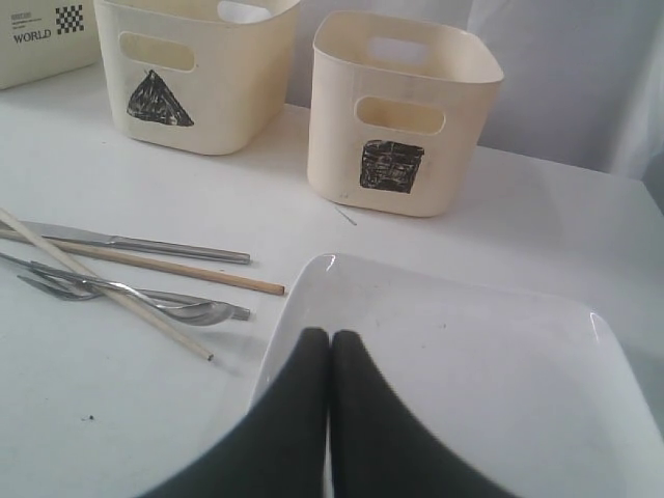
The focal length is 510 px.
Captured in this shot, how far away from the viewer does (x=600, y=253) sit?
1.675 feet

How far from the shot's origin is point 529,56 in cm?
71.8

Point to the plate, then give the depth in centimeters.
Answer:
(466,375), 35.2 centimeters

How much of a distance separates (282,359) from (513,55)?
1.902 feet

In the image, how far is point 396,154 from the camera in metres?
0.484

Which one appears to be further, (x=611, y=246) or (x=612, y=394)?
(x=611, y=246)

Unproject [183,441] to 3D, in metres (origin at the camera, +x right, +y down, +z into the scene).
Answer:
(-0.083, 0.120, 0.288)

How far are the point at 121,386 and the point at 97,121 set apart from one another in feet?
1.310

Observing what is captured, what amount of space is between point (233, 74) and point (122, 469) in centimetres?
37.5

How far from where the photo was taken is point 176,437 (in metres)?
0.290

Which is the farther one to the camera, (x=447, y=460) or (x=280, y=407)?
(x=280, y=407)

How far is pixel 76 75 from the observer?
28.38 inches

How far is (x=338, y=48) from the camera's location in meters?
0.630

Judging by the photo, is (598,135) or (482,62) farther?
(598,135)

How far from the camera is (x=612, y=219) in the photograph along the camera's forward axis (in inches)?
22.70

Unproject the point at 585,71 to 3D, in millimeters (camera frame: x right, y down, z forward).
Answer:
(353, -217, 715)

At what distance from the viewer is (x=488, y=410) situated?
329 mm

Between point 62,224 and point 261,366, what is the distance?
230 millimetres
